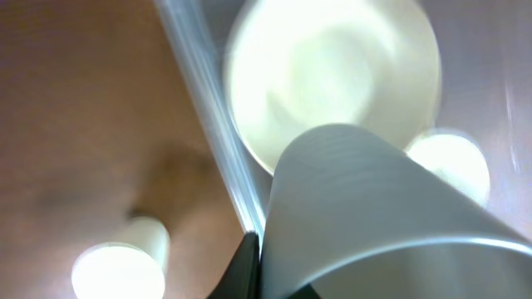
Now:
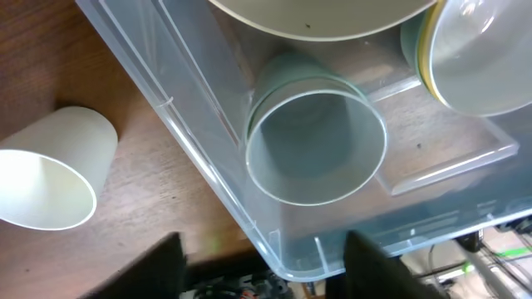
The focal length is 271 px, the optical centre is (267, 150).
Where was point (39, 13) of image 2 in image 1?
[146, 159]
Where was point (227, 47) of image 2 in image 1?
[259, 185]
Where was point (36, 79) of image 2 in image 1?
[126, 197]
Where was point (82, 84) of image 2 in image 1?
[156, 203]
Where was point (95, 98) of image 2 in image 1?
[161, 213]
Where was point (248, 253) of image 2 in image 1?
out of view
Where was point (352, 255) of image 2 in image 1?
on the gripper
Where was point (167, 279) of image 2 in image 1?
on the gripper
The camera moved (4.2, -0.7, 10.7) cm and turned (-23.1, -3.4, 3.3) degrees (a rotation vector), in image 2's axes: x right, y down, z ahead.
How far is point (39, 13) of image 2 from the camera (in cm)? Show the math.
Match in image 1: (146, 159)
Lens distortion: small
With the camera's turn undone = (146, 159) rotated by (23.1, 3.4, -3.3) degrees = (155, 53)
Disparity in x = 155 - 39 = 116 px
Pixels from centre = 155 - 267 = -112 px
Depth = (focal length * move right - pixels from centre * move ahead) / disparity = (271 * 4.2 - (-112) * 10.7) / 116 = (1138.2 - (-1198.4)) / 116 = 2336.6 / 116 = 20.1 cm
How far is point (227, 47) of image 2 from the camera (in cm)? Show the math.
Match in image 1: (259, 185)
Lens distortion: small
With the camera's turn undone = (259, 185) rotated by (23.1, 3.4, -3.3) degrees = (274, 74)
Disparity in x = 274 - 227 = 47 px
Pixels from centre = 274 - 267 = 7 px
Depth = (focal length * move right - pixels from centre * move ahead) / disparity = (271 * 4.2 - 7 * 10.7) / 47 = (1138.2 - 74.9) / 47 = 1063.3 / 47 = 22.6 cm
